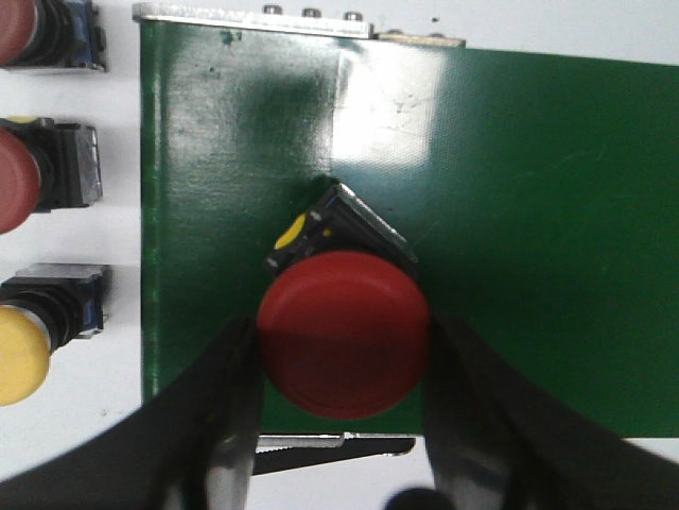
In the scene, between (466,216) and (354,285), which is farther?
(466,216)

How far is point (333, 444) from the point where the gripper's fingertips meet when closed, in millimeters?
106

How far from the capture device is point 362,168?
0.615 feet

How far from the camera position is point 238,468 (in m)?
0.09

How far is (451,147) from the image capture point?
0.19 m

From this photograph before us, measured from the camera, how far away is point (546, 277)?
20.1cm

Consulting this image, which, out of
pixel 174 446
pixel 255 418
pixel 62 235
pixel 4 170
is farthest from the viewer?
pixel 62 235

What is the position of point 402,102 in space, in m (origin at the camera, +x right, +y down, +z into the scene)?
(0.022, -0.046, 0.184)

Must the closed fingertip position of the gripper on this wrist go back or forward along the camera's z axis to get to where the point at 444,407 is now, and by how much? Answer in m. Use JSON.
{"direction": "back", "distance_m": 0.020}

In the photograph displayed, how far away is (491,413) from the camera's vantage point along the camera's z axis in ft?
0.24

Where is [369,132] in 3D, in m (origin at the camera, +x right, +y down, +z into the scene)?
(0.010, -0.036, 0.185)

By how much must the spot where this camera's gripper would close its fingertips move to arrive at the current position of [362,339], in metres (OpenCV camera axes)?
(0.005, -0.011, -0.007)

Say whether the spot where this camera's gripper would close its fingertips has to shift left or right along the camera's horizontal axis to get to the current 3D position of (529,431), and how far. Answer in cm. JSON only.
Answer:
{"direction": "right", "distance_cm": 2.5}

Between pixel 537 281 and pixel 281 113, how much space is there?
0.12 meters

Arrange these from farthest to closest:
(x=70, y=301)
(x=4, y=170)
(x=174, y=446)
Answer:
(x=70, y=301)
(x=4, y=170)
(x=174, y=446)

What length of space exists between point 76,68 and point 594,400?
24.9cm

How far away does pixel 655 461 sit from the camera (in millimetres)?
61

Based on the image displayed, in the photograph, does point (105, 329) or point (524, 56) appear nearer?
point (524, 56)

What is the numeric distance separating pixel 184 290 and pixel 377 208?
7.7cm

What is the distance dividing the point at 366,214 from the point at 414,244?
52 mm

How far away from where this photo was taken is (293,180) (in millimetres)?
186

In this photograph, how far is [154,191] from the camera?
185 mm

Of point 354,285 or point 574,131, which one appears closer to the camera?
point 354,285

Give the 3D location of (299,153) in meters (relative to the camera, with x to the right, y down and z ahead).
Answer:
(-0.014, -0.028, 0.185)

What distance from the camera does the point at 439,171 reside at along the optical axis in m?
0.19

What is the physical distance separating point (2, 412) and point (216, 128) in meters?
0.20
